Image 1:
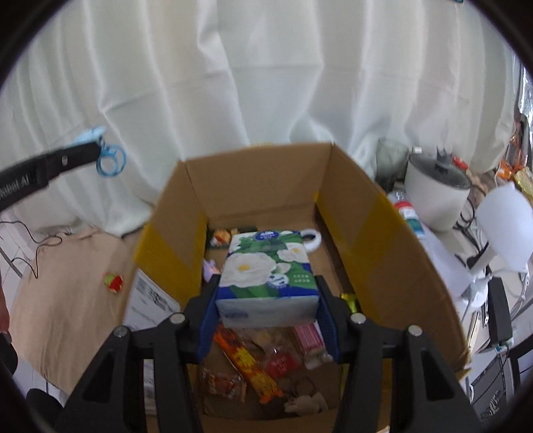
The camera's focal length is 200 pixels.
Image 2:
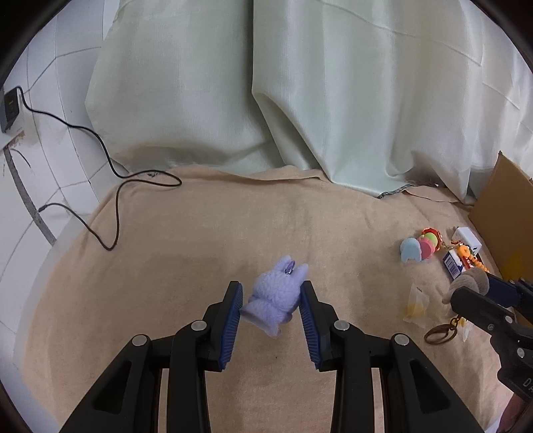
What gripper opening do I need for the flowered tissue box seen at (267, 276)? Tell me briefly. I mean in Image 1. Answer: Roughly 5.1 cm.
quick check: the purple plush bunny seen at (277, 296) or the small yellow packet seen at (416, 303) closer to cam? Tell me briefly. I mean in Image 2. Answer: The purple plush bunny, I think.
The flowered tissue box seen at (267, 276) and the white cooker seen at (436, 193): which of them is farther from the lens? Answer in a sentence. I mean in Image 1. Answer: The white cooker is more distant.
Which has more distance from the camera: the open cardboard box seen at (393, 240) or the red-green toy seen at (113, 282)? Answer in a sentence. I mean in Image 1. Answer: The red-green toy is further away.
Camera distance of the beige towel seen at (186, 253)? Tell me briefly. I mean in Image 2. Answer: Around 23.1 cm.
